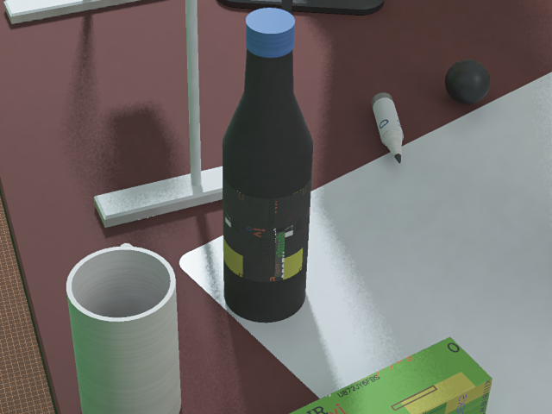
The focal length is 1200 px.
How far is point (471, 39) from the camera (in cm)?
115.6
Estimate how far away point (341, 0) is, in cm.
118.7
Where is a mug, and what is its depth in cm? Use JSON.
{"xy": [125, 347], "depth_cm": 71.7}
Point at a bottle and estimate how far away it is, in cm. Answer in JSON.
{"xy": [266, 179], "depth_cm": 77.5}
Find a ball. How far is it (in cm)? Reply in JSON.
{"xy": [467, 81], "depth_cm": 104.3}
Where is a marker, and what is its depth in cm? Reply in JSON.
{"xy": [388, 123], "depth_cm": 101.5}
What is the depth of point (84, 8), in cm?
117.6
